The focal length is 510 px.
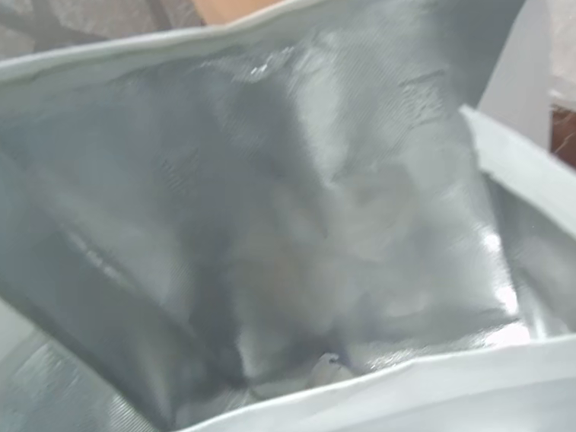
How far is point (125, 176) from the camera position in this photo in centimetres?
25.0

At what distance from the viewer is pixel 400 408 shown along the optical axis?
0.116m

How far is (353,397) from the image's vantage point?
115mm

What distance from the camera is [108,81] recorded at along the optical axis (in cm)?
21.9

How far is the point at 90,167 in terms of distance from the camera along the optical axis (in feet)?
0.800

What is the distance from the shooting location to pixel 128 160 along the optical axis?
0.245m

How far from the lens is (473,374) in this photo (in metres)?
0.109

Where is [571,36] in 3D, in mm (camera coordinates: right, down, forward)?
(295, -175, 507)

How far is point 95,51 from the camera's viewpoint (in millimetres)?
200

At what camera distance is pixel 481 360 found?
107mm
